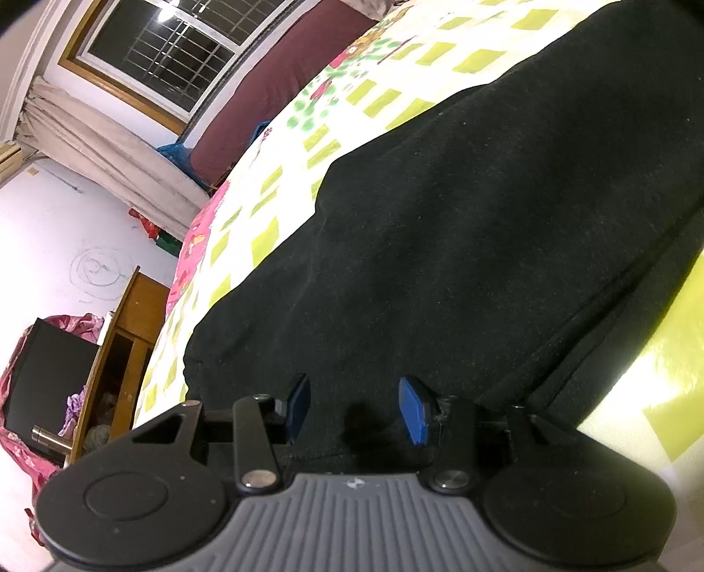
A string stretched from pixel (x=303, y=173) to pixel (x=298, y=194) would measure 2.6 inches.
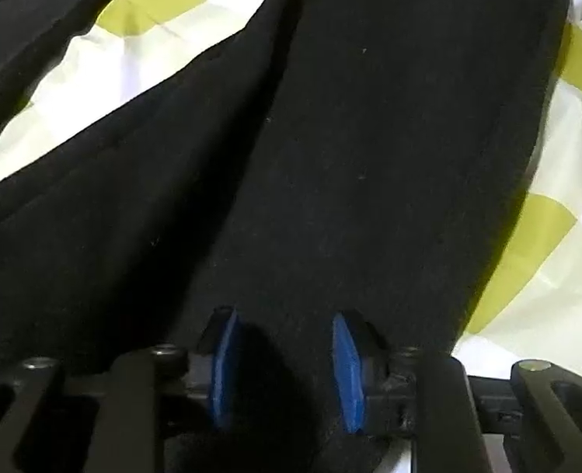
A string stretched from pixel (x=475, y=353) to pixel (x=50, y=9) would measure 11.9 inches.
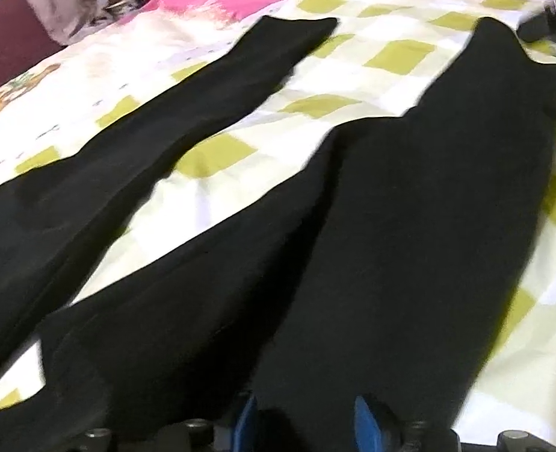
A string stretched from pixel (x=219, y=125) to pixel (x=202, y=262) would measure 8.8 inches.
